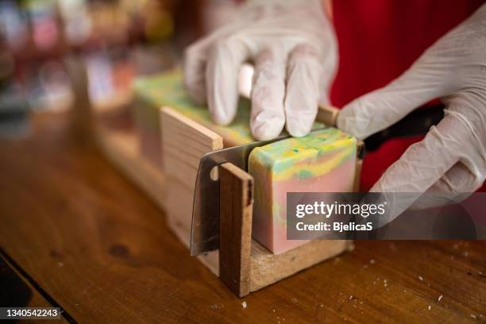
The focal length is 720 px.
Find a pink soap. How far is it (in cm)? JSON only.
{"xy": [298, 175], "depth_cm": 49.2}
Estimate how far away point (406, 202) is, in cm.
51.5
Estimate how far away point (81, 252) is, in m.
0.56
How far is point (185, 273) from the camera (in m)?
0.54
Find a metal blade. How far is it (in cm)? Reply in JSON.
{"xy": [211, 194], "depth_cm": 50.4}
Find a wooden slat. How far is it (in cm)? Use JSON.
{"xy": [184, 171], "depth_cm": 55.2}
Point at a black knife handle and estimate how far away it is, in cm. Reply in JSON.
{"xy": [407, 126], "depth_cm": 55.4}
